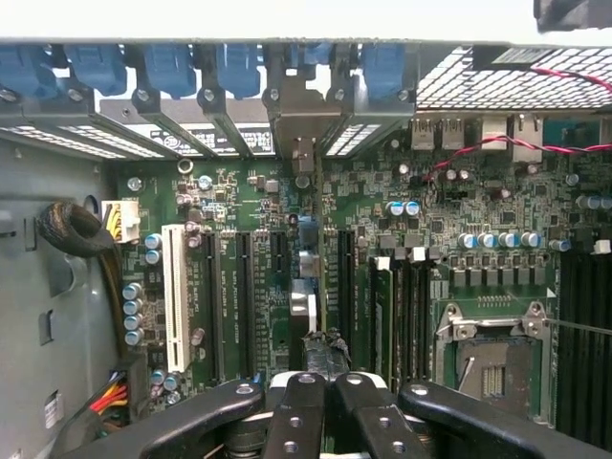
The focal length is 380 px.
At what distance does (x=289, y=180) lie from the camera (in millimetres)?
228

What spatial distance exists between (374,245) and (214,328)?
110 millimetres

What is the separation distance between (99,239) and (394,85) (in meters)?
0.150

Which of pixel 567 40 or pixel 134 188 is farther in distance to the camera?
pixel 134 188

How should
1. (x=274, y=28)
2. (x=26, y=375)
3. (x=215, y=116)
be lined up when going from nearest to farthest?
(x=274, y=28)
(x=215, y=116)
(x=26, y=375)

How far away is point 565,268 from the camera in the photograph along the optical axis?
0.784ft

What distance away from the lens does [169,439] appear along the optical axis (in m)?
0.080

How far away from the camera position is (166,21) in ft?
0.249

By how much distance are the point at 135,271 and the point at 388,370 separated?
0.161 m

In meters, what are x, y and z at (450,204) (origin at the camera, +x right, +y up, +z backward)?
(0.090, 0.018, -0.233)

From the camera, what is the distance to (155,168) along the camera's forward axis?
0.223 metres

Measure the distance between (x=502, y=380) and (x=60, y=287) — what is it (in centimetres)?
26.3

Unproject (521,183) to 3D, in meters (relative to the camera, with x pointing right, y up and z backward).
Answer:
(0.136, 0.032, -0.235)

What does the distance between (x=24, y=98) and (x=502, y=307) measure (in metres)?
0.262

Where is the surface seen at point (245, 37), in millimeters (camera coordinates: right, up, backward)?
(-12, 41, -77)

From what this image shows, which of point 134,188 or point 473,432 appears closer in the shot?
point 473,432

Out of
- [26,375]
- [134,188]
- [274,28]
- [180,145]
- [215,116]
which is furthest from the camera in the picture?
[134,188]

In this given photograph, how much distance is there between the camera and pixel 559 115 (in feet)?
0.662

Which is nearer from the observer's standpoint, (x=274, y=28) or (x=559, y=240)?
(x=274, y=28)

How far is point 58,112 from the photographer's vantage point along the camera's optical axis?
11.5 centimetres

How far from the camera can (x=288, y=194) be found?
229mm

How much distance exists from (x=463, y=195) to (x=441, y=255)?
0.129 ft

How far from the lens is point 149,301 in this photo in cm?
22.7
